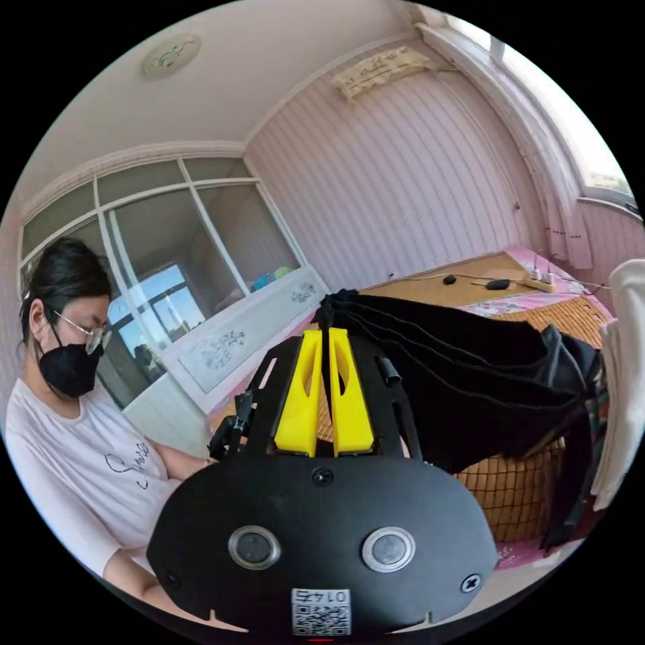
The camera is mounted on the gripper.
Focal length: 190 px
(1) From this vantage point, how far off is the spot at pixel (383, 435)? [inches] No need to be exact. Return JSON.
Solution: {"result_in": 2}
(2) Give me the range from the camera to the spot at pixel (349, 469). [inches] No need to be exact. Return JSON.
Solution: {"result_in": 2}
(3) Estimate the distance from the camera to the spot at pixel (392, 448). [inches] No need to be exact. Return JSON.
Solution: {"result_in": 2}
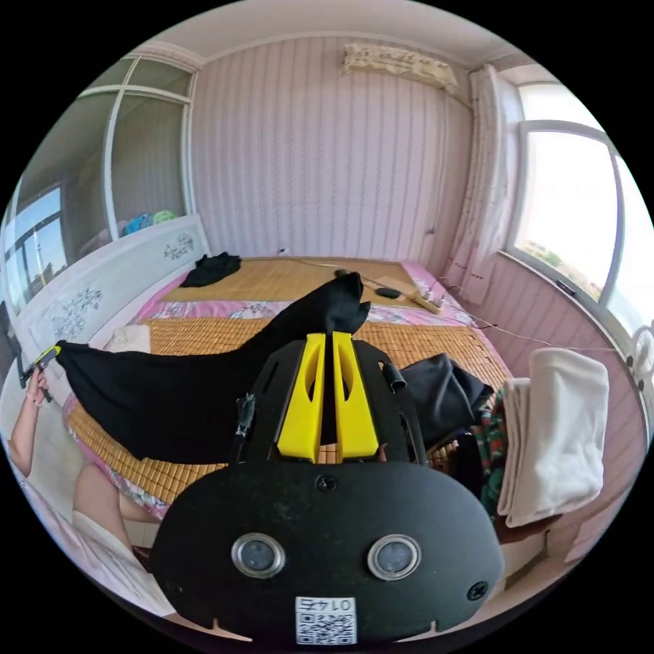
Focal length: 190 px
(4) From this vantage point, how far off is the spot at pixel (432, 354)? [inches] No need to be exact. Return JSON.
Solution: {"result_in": 30}
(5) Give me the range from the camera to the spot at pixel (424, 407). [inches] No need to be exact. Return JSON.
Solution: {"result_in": 18}
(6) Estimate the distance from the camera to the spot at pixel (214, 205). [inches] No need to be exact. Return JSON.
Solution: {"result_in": 53}
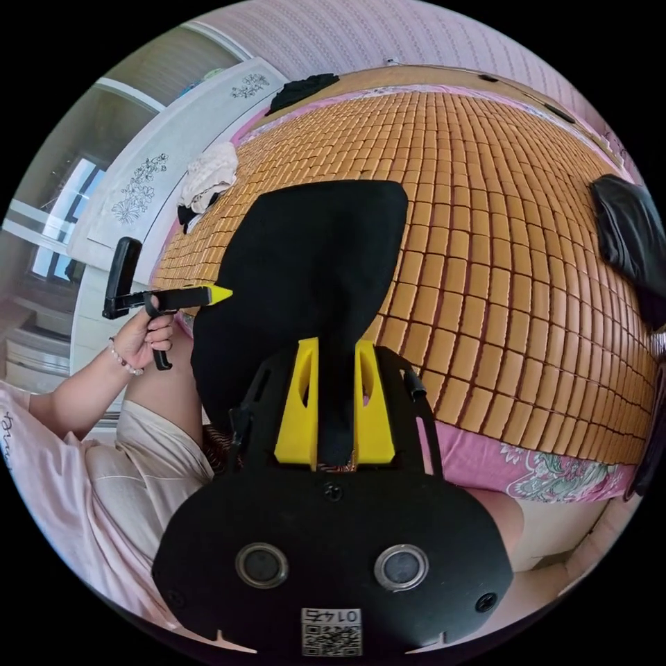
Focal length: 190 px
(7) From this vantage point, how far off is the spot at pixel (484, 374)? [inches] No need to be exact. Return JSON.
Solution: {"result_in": 6}
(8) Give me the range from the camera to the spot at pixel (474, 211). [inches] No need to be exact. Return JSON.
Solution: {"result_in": 7}
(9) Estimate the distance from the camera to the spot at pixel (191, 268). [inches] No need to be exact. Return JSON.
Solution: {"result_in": 17}
